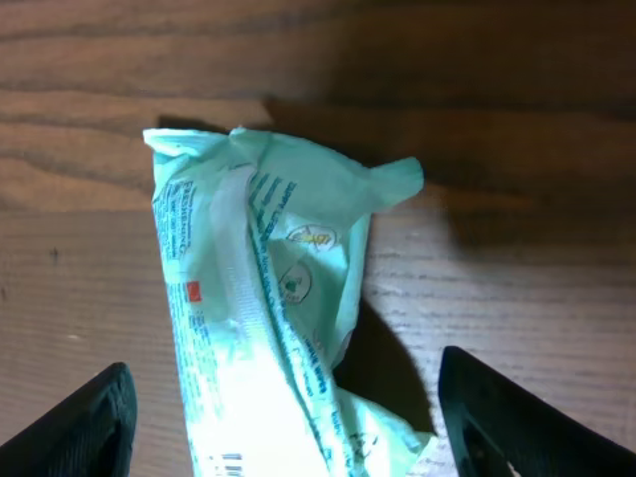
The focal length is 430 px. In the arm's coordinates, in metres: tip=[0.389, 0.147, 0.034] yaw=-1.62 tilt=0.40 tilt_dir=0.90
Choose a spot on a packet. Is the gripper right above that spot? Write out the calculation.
Packet: at (257, 318)
Going straight down, the gripper lands at: (281, 382)
Gap right in the image ≈ -0.006 m
Gap up in the image ≈ 0.015 m
Image right, in the arm's axes = (cos(yaw), sin(yaw)) = (cos(-1.62), sin(-1.62)) = (-0.049, -0.999)
Image up, in the arm's axes = (-sin(yaw), cos(yaw)) = (0.999, -0.049)
Move = gap right * image right + gap up * image up = -0.006 * (-0.049, -0.999) + 0.015 * (0.999, -0.049) = (0.015, 0.005) m
Goal = tip + move = (0.389, 0.147) + (0.015, 0.005) = (0.404, 0.152) m
Length of the move = sqrt(0.015^2 + 0.005^2) = 0.016 m
Lined up (within 0.02 m)? 0.016 < 0.02, so yes
